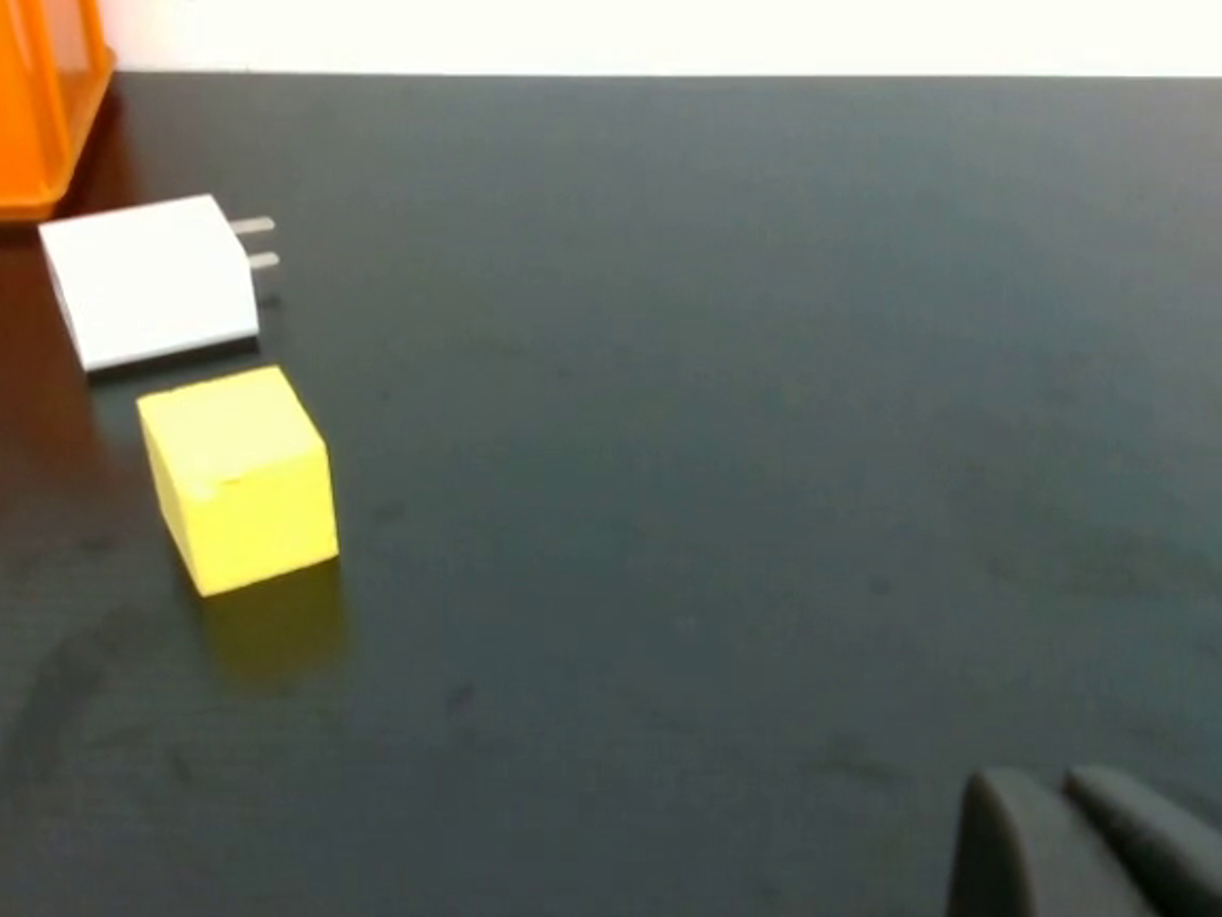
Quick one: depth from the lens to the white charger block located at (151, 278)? 377 mm
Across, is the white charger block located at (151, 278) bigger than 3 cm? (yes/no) Yes
